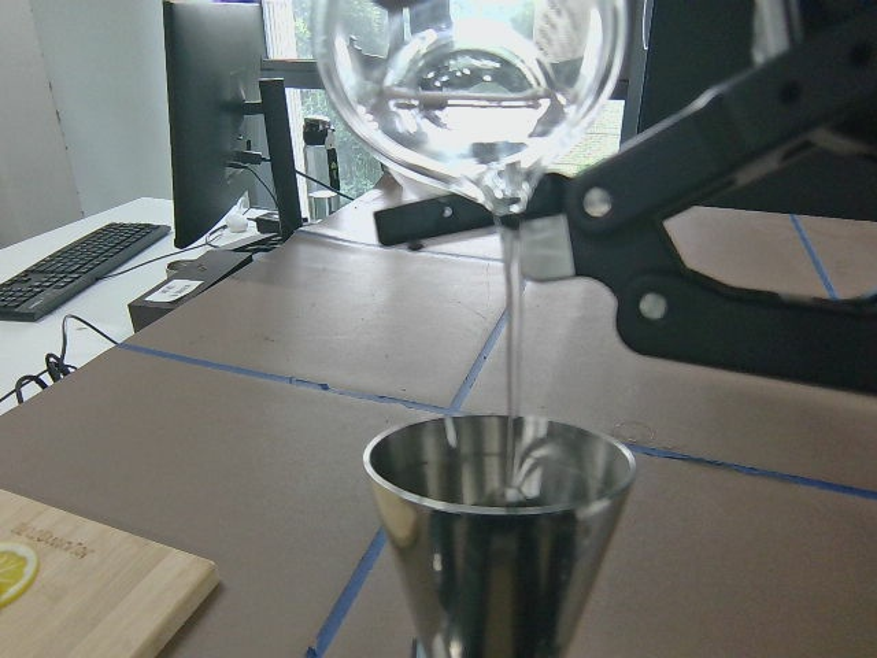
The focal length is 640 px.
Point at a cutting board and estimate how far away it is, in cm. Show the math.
Location: (111, 592)
Edges: (37, 573), (214, 573)
Span in the image = 214 - 37 = 177 px
Real span ≈ 11.3 cm
Depth = focal length × real span / span in the image = 640 × 11.3 / 177 = 40.9 cm
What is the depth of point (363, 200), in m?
1.238
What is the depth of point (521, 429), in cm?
23.4
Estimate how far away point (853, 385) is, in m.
0.133
